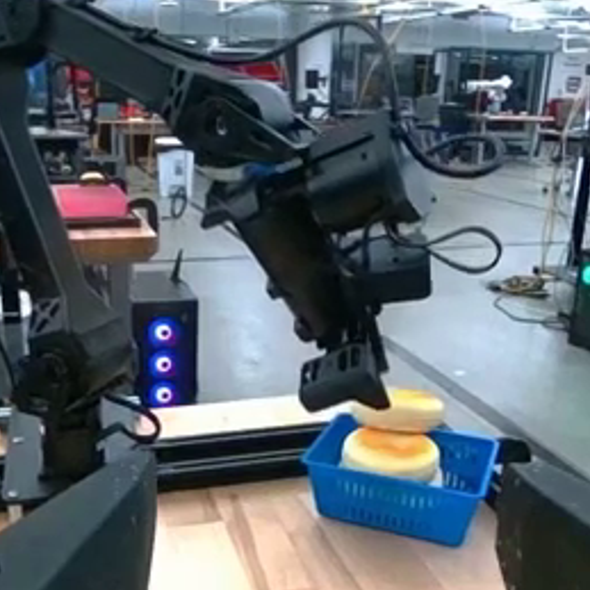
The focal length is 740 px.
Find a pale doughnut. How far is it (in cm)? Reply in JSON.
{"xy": [415, 408], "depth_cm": 63.1}
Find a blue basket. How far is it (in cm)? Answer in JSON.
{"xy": [386, 502], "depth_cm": 62.1}
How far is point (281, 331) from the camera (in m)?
3.709
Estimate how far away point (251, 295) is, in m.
4.320
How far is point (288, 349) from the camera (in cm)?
345.2
